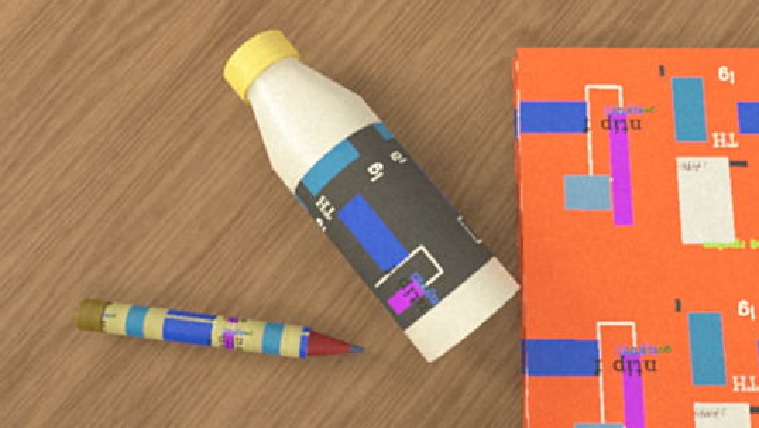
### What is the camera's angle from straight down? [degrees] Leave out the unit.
9

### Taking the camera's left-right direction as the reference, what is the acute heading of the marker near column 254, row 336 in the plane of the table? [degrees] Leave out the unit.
7

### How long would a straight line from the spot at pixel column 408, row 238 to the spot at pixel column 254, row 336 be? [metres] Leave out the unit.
0.078

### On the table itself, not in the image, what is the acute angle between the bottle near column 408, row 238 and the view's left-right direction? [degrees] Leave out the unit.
51

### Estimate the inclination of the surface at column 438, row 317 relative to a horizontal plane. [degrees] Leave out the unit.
28

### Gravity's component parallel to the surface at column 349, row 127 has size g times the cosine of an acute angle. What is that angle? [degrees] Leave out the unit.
68

